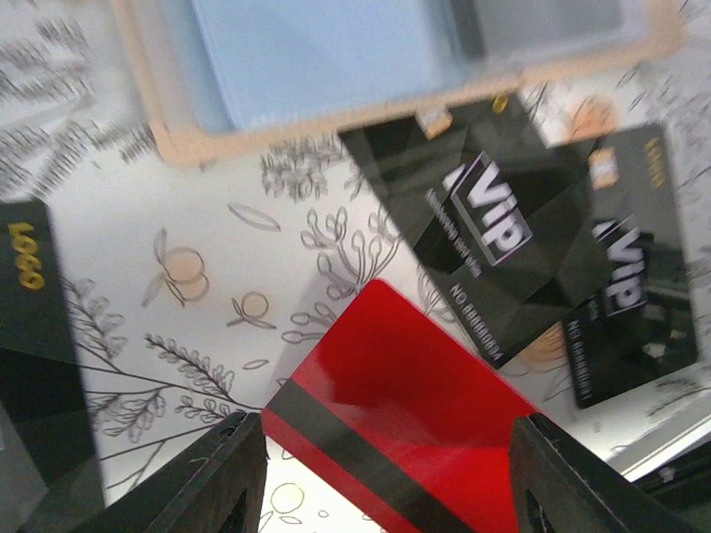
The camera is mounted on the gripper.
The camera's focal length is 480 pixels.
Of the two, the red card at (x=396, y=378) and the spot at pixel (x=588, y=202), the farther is the spot at pixel (x=588, y=202).
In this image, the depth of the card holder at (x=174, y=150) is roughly 11.9 cm.
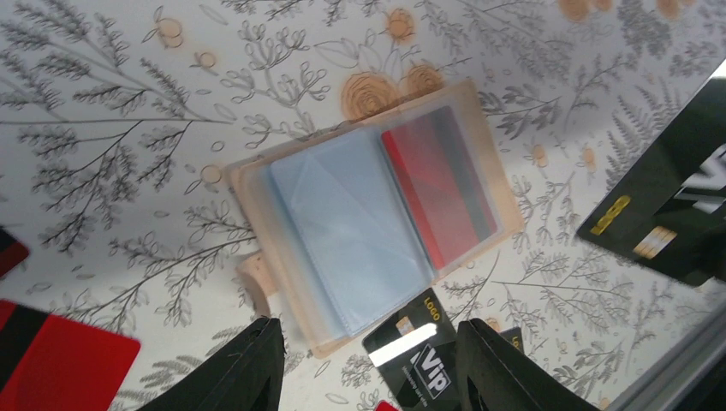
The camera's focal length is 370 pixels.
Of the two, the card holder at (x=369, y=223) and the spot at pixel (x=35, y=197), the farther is the card holder at (x=369, y=223).
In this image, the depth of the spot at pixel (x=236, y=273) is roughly 17.6 cm.
